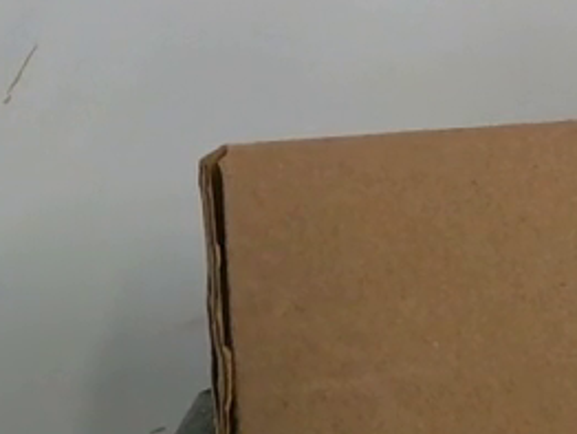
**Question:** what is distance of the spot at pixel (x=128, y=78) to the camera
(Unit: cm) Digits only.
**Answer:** 23.9

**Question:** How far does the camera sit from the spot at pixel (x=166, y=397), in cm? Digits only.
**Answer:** 18.2

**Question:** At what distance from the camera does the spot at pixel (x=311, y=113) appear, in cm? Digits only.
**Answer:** 23.0

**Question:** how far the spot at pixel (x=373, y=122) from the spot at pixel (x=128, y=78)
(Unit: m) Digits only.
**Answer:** 0.069

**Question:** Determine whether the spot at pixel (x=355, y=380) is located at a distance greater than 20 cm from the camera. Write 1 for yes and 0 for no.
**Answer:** 0

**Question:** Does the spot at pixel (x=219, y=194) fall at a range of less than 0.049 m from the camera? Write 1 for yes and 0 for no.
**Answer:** 0

